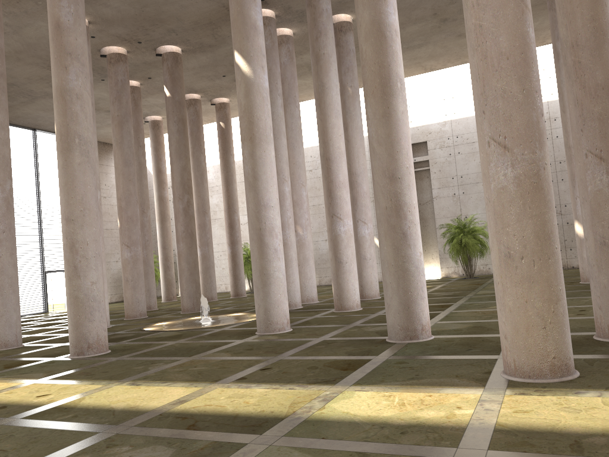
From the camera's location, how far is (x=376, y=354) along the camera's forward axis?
8585mm

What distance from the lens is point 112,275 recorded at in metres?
34.1

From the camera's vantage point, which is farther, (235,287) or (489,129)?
(235,287)

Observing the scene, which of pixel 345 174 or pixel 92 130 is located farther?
pixel 345 174

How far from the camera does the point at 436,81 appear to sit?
92.3 ft

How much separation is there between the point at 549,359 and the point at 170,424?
4.34 m

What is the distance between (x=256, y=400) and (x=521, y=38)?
5.40m

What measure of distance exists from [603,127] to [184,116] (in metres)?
16.2

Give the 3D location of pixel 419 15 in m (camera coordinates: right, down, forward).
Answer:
(4.39, -8.13, 20.11)

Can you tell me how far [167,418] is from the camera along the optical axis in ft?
19.7

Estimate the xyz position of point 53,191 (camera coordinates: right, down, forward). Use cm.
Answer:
(-1478, -216, 3110)

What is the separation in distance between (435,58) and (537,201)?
20.5m

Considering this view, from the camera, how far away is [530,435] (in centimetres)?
446

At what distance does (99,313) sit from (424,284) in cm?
701

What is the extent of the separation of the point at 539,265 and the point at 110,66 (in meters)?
18.9

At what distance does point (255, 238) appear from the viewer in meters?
12.5

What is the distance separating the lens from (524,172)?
6.20 metres

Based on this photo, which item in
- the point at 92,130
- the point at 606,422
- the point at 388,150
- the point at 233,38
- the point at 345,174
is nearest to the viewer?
the point at 606,422

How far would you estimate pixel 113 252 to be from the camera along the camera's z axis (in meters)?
34.4

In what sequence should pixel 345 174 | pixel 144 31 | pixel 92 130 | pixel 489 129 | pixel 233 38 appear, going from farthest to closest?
pixel 144 31 → pixel 345 174 → pixel 233 38 → pixel 92 130 → pixel 489 129

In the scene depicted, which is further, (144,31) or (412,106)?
(412,106)

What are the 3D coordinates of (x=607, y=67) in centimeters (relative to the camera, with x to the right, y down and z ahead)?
(460, -244, 800)

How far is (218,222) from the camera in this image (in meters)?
34.0
